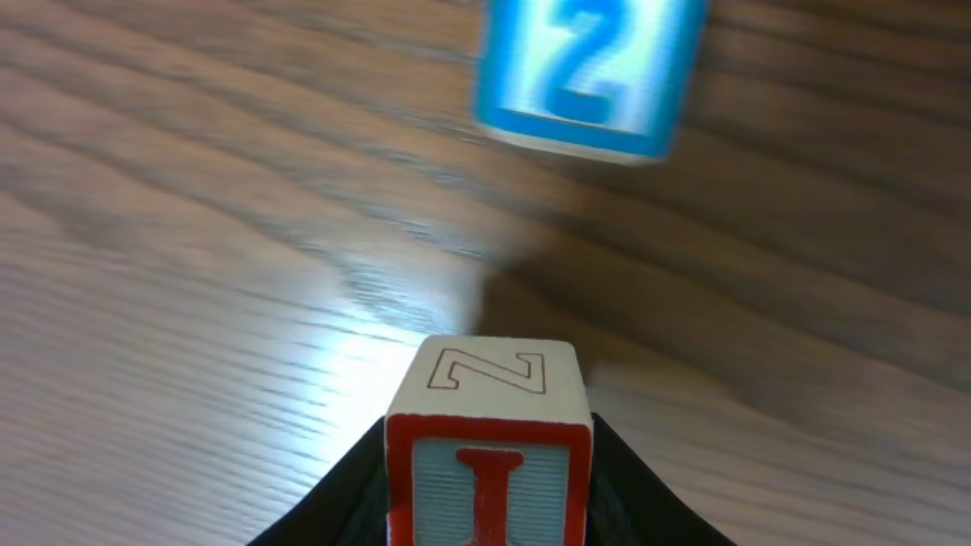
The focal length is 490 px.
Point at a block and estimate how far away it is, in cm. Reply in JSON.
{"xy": [487, 422], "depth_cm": 7.0}
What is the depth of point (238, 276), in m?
0.125
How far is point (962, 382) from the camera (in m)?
0.102
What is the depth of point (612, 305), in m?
0.111
